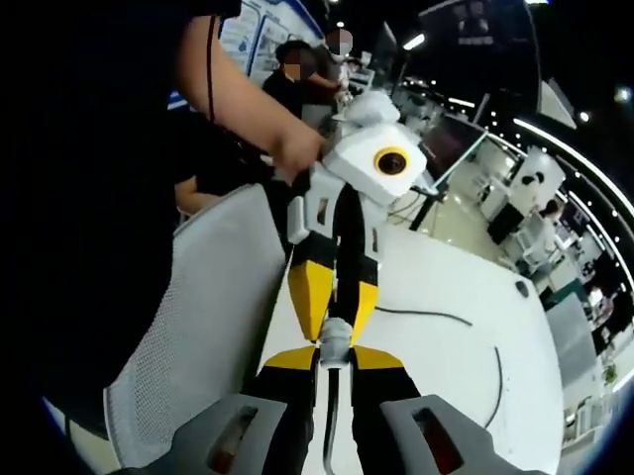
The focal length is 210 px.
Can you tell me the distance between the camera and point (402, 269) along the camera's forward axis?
0.49m

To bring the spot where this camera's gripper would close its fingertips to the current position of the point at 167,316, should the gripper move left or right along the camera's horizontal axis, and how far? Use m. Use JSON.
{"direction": "left", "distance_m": 0.180}

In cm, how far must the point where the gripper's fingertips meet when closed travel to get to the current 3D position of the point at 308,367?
4.8

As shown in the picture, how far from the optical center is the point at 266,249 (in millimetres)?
366

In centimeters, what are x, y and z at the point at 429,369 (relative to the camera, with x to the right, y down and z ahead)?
(19.8, 23.6, 31.8)

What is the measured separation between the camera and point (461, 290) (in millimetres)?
496

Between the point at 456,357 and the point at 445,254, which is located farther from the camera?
the point at 445,254

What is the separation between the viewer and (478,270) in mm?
593

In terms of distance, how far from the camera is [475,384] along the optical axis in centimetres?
30.1

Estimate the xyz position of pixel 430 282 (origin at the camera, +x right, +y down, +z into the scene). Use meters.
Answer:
(0.264, 0.091, 0.483)

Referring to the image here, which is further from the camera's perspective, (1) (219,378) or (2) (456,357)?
(2) (456,357)

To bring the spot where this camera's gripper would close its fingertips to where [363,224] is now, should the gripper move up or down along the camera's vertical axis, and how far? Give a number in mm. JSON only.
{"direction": "up", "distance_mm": 80}

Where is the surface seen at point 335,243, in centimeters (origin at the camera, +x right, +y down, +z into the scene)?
(0.6, -0.2, 14.2)

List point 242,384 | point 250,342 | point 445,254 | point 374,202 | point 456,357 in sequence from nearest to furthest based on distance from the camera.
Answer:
point 374,202 → point 242,384 → point 250,342 → point 456,357 → point 445,254

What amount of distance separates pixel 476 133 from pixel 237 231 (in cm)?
61.1

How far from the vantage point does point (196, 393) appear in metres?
0.17

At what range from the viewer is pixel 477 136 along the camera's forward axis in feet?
1.26

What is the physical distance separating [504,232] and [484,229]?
17.28 inches

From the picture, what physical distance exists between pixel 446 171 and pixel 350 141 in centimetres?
47.8

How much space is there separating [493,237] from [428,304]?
3.31 metres

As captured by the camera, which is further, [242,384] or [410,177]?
[242,384]

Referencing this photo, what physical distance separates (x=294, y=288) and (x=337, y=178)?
0.295 feet

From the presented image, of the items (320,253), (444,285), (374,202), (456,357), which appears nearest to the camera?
(320,253)

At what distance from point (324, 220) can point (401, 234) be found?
0.50 metres

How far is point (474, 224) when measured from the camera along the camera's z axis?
9.118 ft

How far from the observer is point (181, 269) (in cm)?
20.3

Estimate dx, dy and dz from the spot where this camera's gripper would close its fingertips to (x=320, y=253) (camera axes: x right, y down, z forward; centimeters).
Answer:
(-0.8, -5.7, 0.7)
